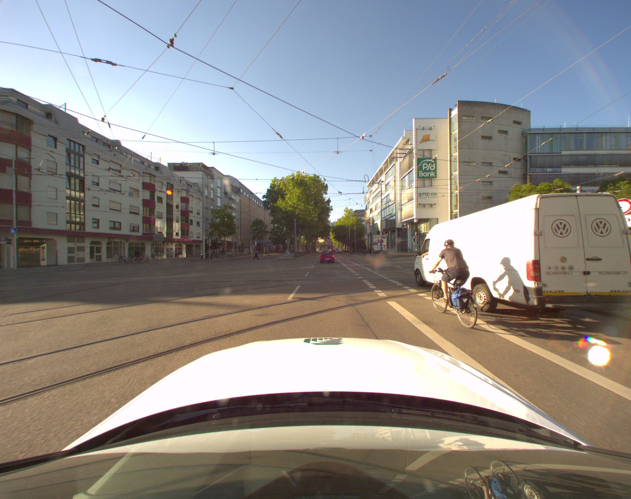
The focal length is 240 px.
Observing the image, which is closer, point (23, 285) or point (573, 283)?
point (573, 283)

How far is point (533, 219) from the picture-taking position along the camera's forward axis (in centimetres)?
446

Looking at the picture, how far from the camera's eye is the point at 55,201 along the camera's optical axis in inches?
1024

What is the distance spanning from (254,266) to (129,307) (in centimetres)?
1532

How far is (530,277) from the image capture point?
445cm

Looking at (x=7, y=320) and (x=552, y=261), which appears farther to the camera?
(x=7, y=320)

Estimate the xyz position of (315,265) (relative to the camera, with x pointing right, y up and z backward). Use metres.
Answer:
(-0.40, -1.69, -23.17)

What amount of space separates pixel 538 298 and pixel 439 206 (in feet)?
144

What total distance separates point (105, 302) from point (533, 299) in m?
11.0

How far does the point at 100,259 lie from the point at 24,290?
3290 cm

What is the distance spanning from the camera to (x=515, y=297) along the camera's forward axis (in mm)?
4866

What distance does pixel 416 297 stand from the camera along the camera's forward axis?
24.8ft

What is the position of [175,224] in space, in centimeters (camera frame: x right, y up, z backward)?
(-2927, 482, -4801)

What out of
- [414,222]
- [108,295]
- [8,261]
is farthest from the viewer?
[414,222]

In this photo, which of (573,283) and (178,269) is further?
(178,269)

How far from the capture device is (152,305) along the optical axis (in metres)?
6.60

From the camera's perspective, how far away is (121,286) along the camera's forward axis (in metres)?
10.4

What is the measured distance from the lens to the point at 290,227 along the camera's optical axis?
4342 cm

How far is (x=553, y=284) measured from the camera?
4139mm

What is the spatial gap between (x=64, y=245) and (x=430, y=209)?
52450 millimetres

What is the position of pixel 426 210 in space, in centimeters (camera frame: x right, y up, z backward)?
(1963, 686, -4331)

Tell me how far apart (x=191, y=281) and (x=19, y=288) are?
6.58 meters

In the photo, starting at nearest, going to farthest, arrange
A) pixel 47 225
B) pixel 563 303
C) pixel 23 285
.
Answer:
pixel 563 303, pixel 23 285, pixel 47 225
